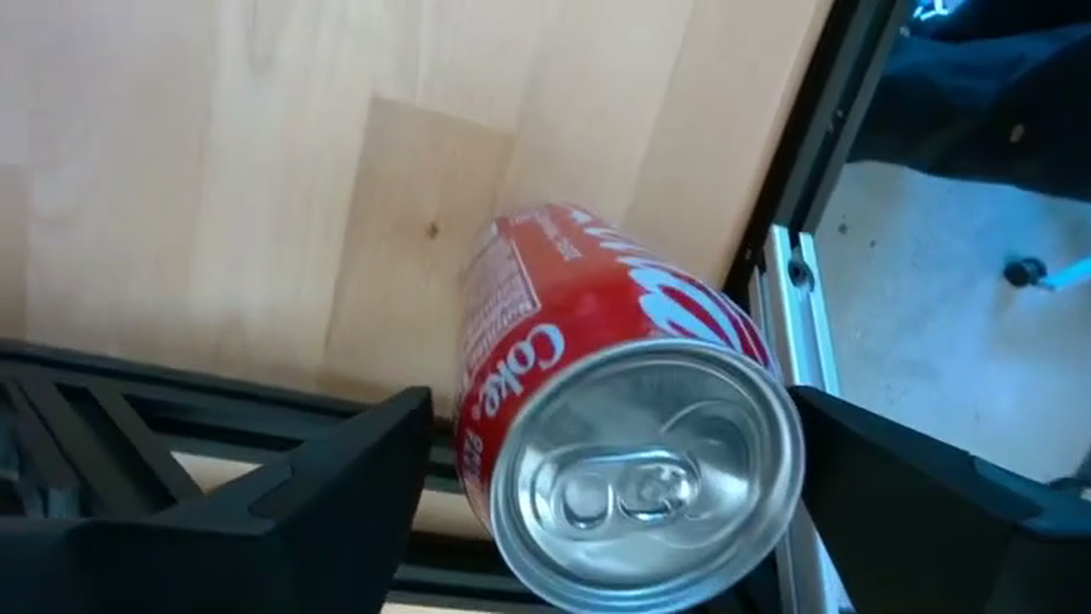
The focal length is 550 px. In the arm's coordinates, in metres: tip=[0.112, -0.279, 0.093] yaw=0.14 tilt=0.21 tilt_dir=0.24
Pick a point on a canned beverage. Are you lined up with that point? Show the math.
Canned beverage: at (631, 437)
Spot straight below the gripper: (601, 408)
Gap right in the image ≈ -0.002 m
Gap up in the image ≈ 0.006 m (measured in the arm's xy plane; from this camera angle, the point appears below the landing spot)
Image right, in the arm's axes = (cos(yaw), sin(yaw)) = (cos(0.14), sin(0.14)) = (0.990, 0.140)
Image up, in the arm's axes = (-sin(yaw), cos(yaw)) = (-0.140, 0.990)
Move = gap right · image right + gap up · image up = -0.002 · (0.990, 0.140) + 0.006 · (-0.140, 0.990) = (-0.003, 0.006) m
Target = tip + move = (0.112, -0.279) + (-0.003, 0.006) = (0.109, -0.273) m
Distance to move = √((-0.003)² + 0.006²) = 0.007 m
Lined up (within 0.02 m)? 0.007 < 0.02, so yes
